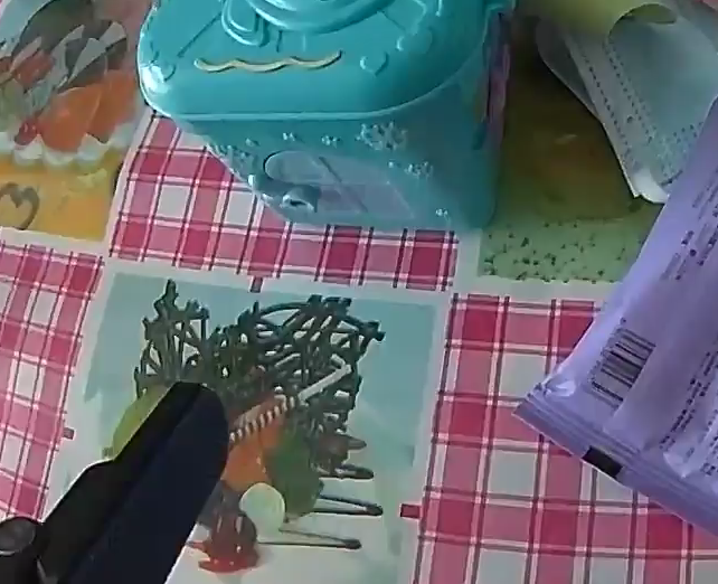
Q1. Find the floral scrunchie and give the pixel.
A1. I don't see the floral scrunchie anywhere in the frame.

Q2. At which pixel can you see the teal plastic case, and how far away, in centimetres?
A2. (x=327, y=29), 12.6 centimeters

Q3. Can you see a pale blue face mask? Return a boolean.
A3. true

